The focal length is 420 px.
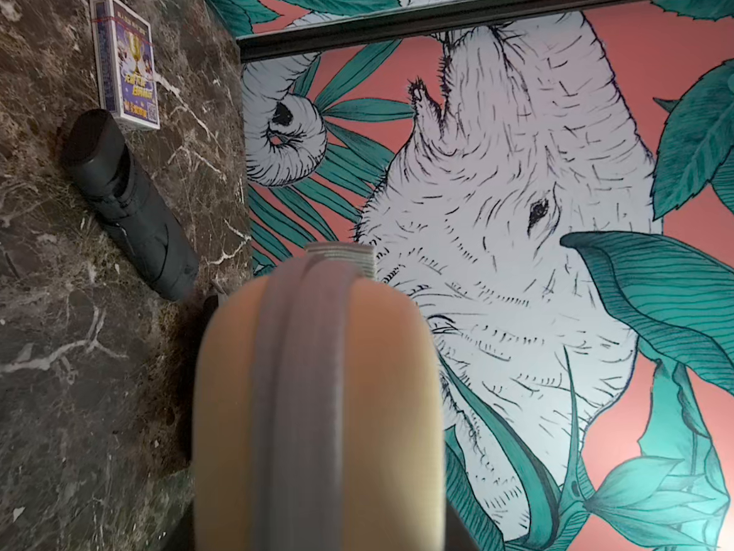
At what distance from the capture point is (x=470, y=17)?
0.725 m

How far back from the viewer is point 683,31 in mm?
727

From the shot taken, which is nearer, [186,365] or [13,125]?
[13,125]

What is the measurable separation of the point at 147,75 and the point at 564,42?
26.67 inches

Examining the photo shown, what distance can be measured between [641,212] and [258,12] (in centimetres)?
68.5

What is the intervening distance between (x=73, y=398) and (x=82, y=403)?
0.010 m

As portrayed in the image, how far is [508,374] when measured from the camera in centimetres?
76.4

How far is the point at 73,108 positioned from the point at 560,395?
77.2cm

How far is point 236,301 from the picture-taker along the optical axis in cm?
7.2

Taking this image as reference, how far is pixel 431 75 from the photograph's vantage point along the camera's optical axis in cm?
74.6

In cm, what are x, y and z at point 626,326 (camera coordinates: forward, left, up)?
(74.8, -40.6, -7.2)

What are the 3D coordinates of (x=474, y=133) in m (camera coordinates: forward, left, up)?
(0.748, -0.178, 0.231)

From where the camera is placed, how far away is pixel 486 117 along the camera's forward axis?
746 millimetres

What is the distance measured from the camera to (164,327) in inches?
15.61

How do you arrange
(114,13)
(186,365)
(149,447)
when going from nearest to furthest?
(114,13), (149,447), (186,365)

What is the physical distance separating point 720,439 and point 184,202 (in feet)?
2.812

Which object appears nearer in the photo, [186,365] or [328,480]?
[328,480]

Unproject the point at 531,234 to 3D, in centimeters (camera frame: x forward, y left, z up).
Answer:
(75.0, -26.6, 6.8)

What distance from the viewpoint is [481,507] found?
78.4 centimetres

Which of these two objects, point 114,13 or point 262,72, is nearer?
point 114,13

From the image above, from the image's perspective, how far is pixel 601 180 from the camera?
74.1cm

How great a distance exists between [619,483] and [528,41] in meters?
0.693

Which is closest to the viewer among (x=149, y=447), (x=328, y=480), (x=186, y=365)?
(x=328, y=480)
